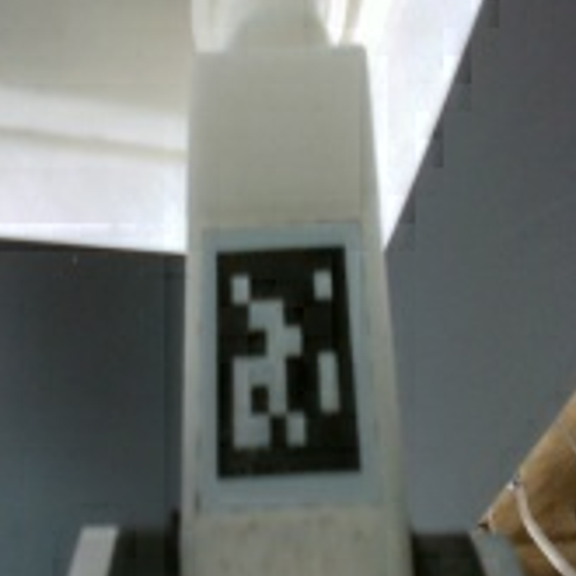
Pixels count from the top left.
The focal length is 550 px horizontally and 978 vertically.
The camera sees point [532, 82] at a depth of 18.0 centimetres.
The range from the camera to point [452, 518] is 34.4 centimetres.
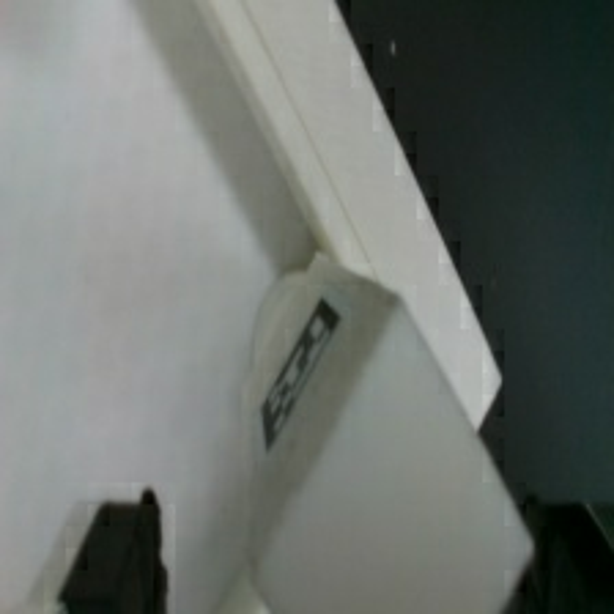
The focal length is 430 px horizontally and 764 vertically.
The camera sees point [568, 322] at a depth of 17.8 centimetres.
The range from the camera to point [467, 437] is 6.5 centimetres.
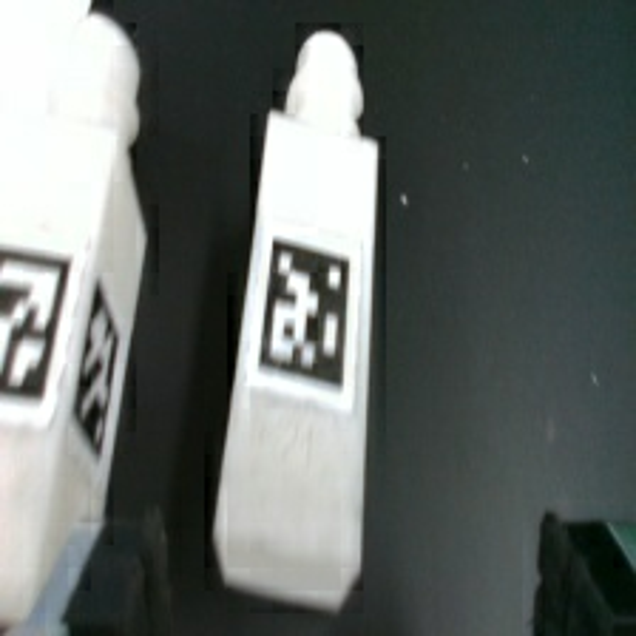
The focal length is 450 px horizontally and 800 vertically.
The camera sees point [319, 407] at a depth of 9.9 centimetres.
The range from the camera to point [265, 344] is 10.1 centimetres.
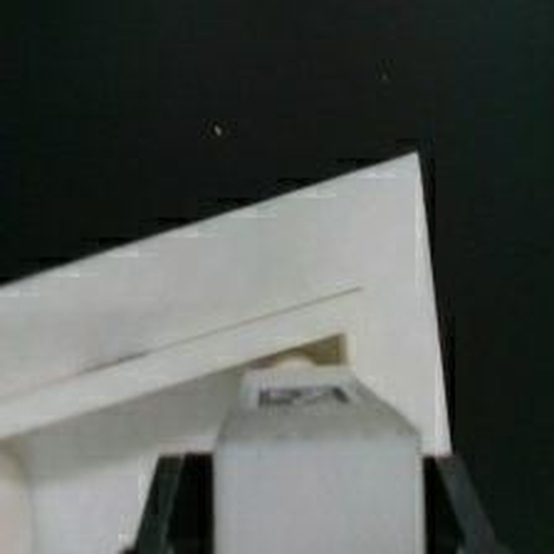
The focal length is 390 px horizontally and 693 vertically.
The camera sees point [270, 265] at a depth of 12.1 centimetres.
The range from the camera to point [540, 300] is 14.1 centimetres.
